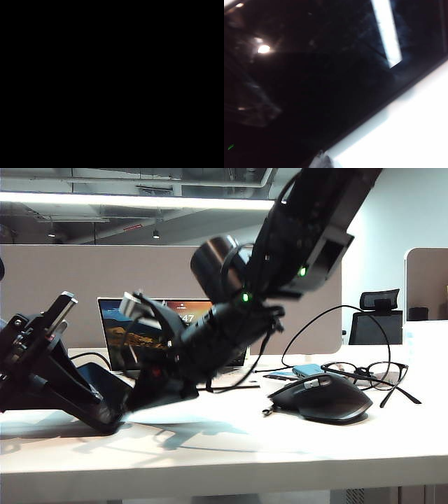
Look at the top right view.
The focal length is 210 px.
direct distance the spot at pixel <417, 89>–the white desk @ <430, 141>: 27 mm
the spot at pixel <435, 107> depth from viewpoint: 107 mm
the white desk @ <430, 141> range from camera: 102 mm
camera-to-spot at pixel <400, 78> distance: 115 mm
the spot at pixel <435, 107> → the spot at pixel <307, 88> length: 66 mm
the spot at pixel <380, 115> camera distance: 112 mm
depth at the spot at pixel <307, 88>: 105 mm
